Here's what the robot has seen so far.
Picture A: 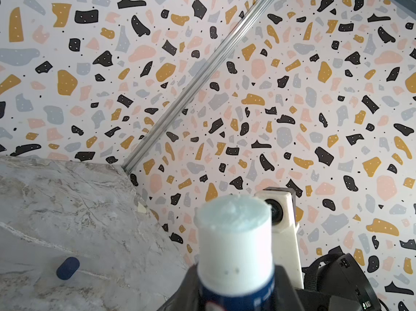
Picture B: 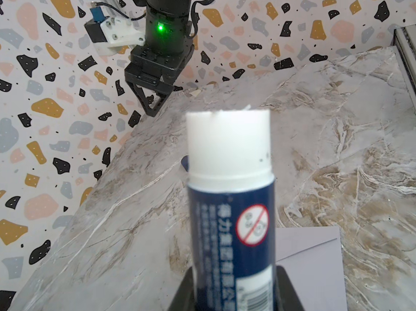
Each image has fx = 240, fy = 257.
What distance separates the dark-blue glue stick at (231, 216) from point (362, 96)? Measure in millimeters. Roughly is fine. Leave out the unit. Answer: 514
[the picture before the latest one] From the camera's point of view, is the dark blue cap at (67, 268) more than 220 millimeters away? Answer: yep
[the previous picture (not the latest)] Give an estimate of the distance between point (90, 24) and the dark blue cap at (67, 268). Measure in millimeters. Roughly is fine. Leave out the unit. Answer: 427
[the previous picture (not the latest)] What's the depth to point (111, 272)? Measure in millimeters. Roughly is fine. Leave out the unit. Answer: 533
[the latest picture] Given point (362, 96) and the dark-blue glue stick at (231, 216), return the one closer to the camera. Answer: dark-blue glue stick at (231, 216)
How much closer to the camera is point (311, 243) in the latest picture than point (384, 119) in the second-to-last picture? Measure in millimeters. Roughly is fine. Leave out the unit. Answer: 298
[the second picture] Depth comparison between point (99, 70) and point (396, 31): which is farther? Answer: point (99, 70)
